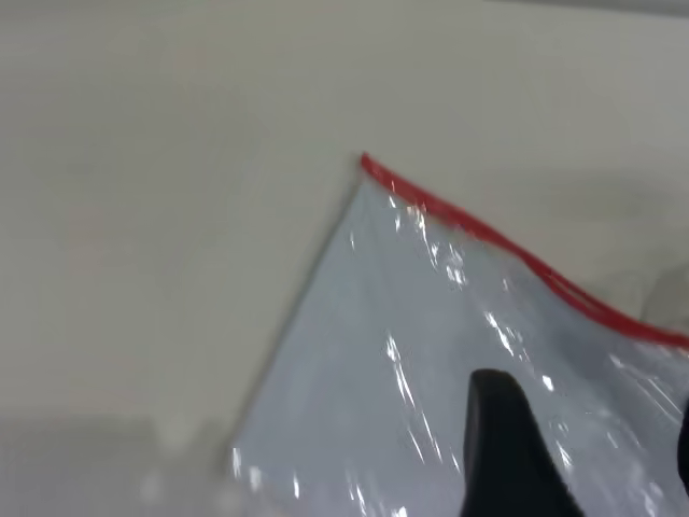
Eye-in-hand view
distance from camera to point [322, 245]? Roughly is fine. 462 millimeters.
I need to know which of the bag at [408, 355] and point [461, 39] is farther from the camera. Point [461, 39].
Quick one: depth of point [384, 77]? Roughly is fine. 513 millimeters.
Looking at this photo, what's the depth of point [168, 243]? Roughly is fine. 425 millimeters.
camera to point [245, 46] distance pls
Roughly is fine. 488 millimeters.
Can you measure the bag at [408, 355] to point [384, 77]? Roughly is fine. 217 millimeters.
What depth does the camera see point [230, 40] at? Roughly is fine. 485 millimeters.
